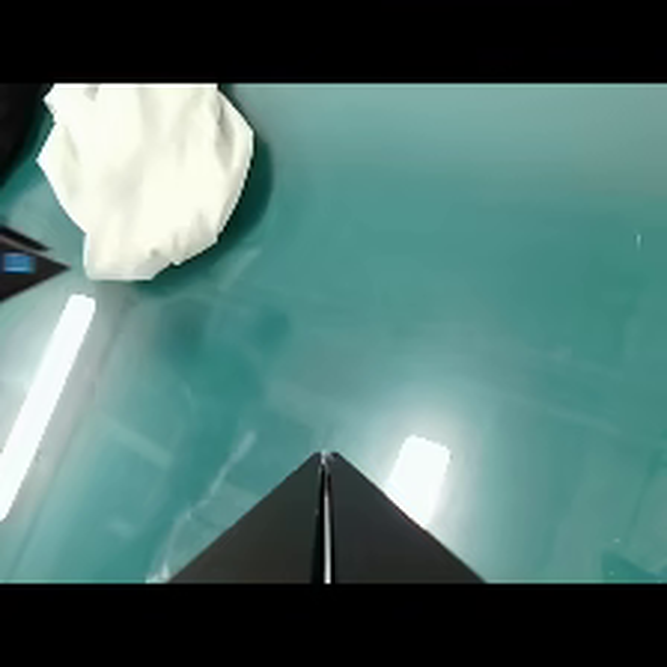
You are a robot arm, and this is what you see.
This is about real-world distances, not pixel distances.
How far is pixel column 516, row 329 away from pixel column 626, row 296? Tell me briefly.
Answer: About 6.8 centimetres.
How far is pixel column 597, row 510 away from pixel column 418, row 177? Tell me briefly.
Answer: About 27.2 centimetres.
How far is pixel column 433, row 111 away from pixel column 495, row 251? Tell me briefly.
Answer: About 13.3 centimetres.
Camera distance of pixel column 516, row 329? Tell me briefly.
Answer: The camera is 45.8 centimetres from pixel column 516, row 329.
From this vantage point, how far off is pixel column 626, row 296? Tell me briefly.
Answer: I'd say 43.0 centimetres.
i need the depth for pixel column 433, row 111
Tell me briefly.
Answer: The depth is 53.1 centimetres.
